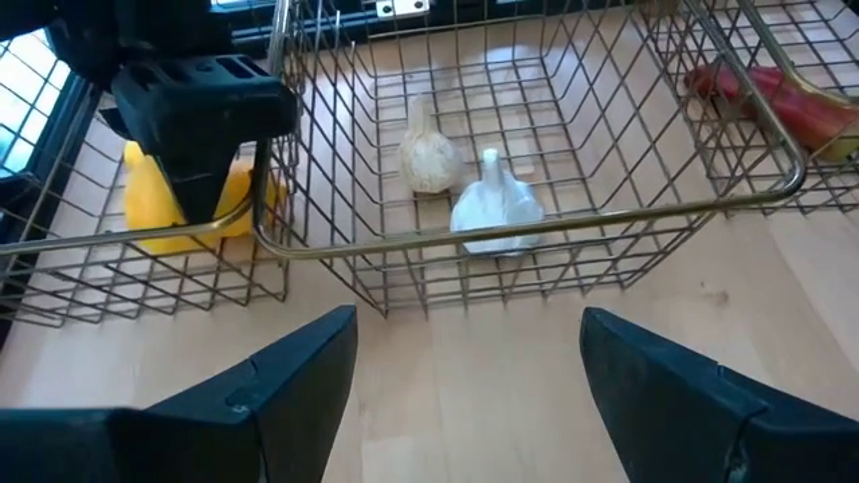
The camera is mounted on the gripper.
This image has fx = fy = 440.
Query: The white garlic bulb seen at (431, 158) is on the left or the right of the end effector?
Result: Left
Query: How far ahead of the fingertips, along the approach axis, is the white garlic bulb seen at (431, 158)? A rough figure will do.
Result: About 21cm
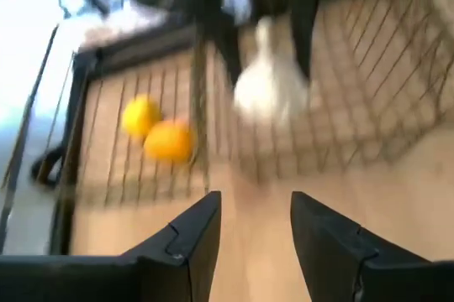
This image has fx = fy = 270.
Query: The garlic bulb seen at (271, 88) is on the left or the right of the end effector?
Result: Right
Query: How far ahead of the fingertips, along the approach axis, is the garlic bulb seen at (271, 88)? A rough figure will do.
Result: About 10cm
